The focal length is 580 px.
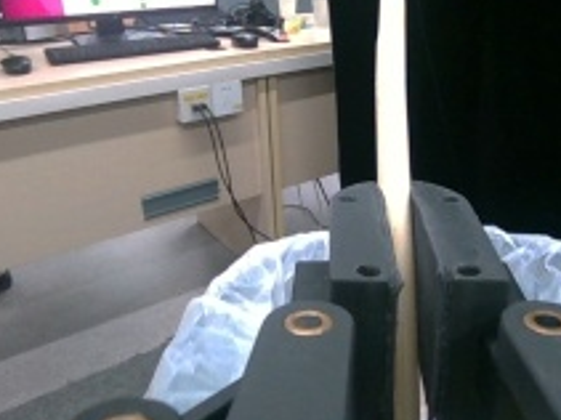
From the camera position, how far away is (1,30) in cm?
162.7

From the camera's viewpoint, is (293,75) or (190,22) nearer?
(293,75)

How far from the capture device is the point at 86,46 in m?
1.547

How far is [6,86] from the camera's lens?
50.17 inches

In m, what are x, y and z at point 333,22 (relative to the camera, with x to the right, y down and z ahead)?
(0.124, -0.429, 1.303)

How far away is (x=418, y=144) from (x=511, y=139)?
22.8cm

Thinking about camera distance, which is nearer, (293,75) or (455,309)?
(455,309)

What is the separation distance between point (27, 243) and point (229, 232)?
754 mm

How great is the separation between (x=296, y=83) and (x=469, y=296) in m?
1.554

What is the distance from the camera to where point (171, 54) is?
1.531m

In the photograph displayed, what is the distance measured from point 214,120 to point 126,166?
0.808 ft

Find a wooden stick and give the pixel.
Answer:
[389,81]

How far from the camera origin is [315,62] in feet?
5.191

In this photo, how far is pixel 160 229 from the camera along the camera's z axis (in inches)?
88.07

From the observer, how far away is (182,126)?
1.473 m

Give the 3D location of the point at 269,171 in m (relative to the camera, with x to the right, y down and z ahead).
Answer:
(-0.025, -0.110, 1.649)

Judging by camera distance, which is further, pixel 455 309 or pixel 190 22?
pixel 190 22

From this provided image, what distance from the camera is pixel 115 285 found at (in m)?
1.900
